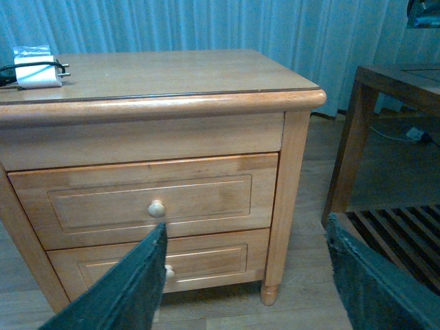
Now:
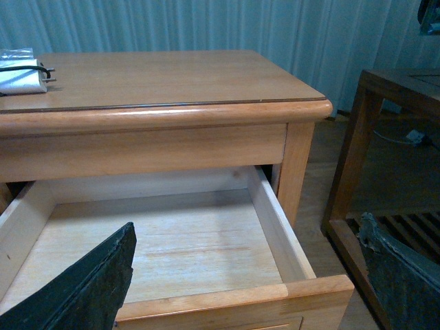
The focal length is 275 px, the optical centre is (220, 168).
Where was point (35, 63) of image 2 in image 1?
[52, 59]
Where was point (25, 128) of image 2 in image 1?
[44, 117]
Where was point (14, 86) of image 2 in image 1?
[33, 81]
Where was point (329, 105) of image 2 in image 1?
[323, 94]
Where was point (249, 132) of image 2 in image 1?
[249, 120]
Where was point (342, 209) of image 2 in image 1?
[342, 202]
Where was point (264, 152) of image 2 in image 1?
[263, 139]
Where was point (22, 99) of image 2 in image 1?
[40, 92]
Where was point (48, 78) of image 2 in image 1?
[63, 73]
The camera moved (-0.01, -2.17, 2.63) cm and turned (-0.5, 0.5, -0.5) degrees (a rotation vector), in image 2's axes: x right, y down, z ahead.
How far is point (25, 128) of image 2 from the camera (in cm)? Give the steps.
Same point in image 1: (44, 117)
Lens distortion: small
Corrected for the turn = (44, 117) rotated by (0.5, -0.5, 0.5) degrees = (41, 113)
Parallax in x = 41 - 25 = 16 px
Pixels from centre = 41 - 220 = -179 px
Depth = (focal length × move right - pixels from centre × move ahead) / parallax = (275 × (-0.01) - (-179) × 2.63) / 16 = (-2.75 - (-470.77)) / 16 = 468.02 / 16 = 29.3 cm
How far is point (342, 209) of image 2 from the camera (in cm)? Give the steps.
Same point in image 1: (342, 202)
Lens distortion: small
Corrected for the turn = (342, 202) rotated by (0.5, -0.5, 0.5) degrees = (339, 200)
Parallax in y = 200 - 209 = -9 px, too small to triangulate
Estimated depth ≈ 81.0 cm
